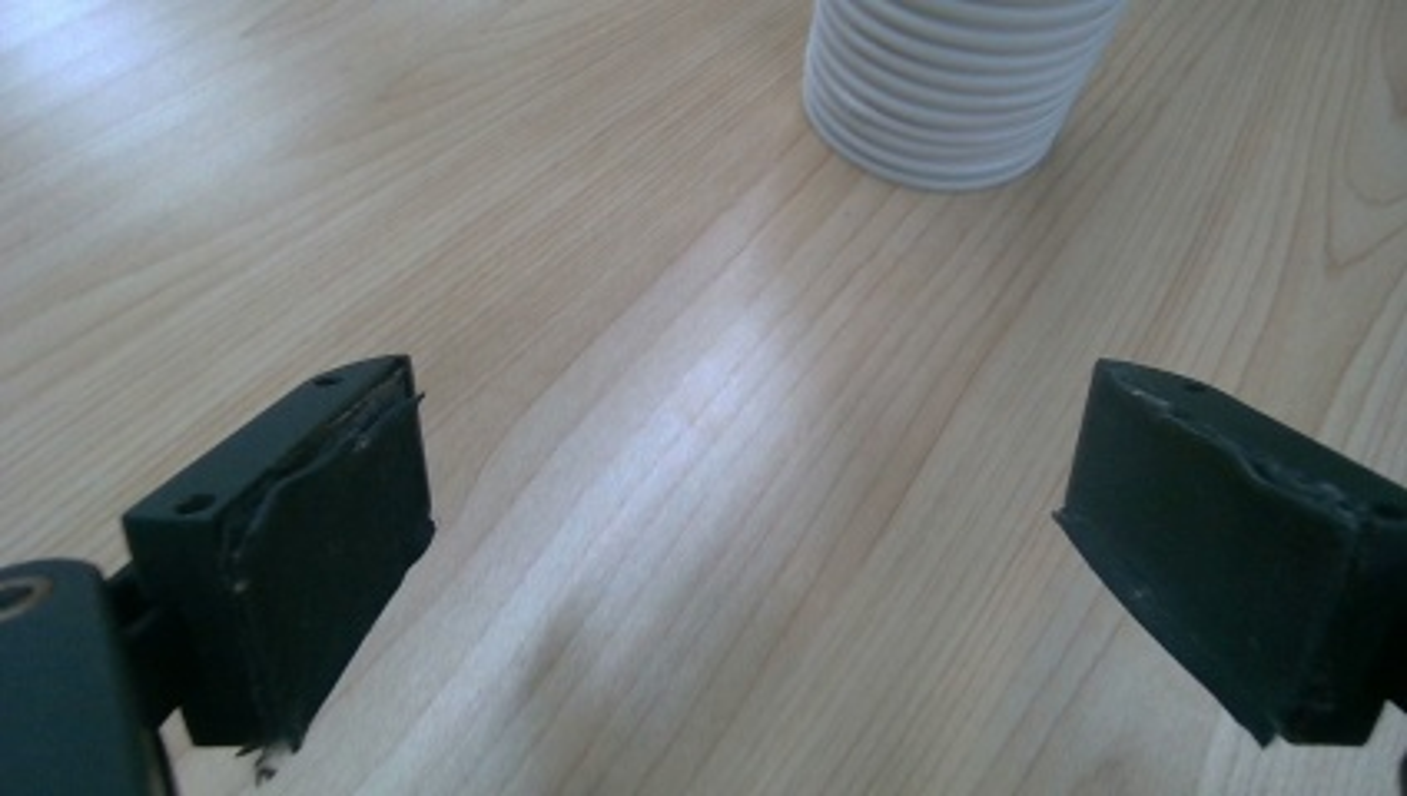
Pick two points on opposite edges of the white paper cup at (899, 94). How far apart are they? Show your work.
Real size ≈ 6.8 cm
Edges: (804, 94), (1076, 94)
Size in the image = 1076 − 804 = 272 px
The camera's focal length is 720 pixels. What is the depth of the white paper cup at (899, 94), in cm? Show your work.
Depth = focal length × real size / size in the image = 720 × 6.8 / 272 = 18.0 cm
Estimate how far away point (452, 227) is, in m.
0.182
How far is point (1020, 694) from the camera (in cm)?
13.1
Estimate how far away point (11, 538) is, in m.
0.142
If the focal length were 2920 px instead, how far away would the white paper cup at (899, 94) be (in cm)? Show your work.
Depth = focal length × real size / size in the image = 2920 × 6.8 / 272 = 73.0 cm
